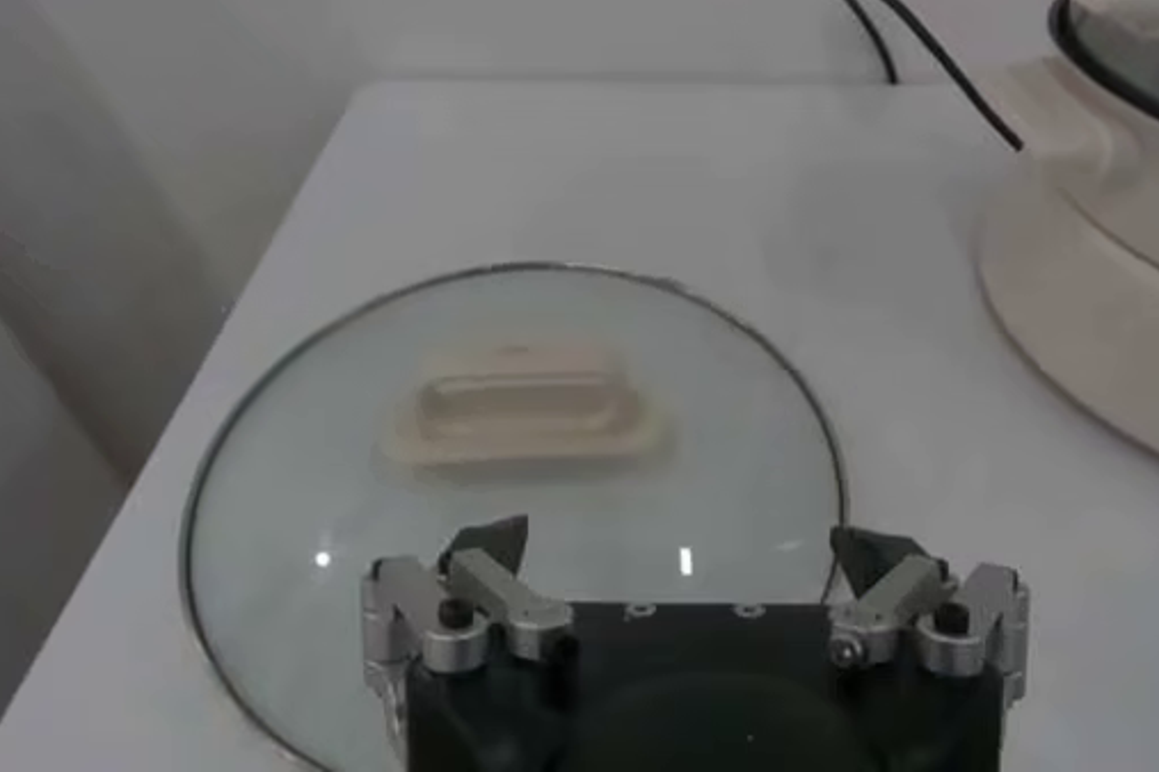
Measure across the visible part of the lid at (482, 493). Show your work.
Real span ≈ 29.0 cm
Endpoints: (188, 609), (795, 372)
Span in pixels = √((795 − 188)² + (609 − 372)²) = 652 px
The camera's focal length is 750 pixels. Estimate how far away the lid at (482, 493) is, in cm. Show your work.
Depth = focal length × real span ÷ span in pixels = 750 × 29.0 ÷ 652 = 33.4 cm
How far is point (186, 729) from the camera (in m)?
0.260
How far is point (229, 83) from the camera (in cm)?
62.5
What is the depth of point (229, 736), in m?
0.258
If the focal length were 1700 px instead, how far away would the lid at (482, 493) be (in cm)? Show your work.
Depth = focal length × real span ÷ span in pixels = 1700 × 29.0 ÷ 652 = 75.6 cm
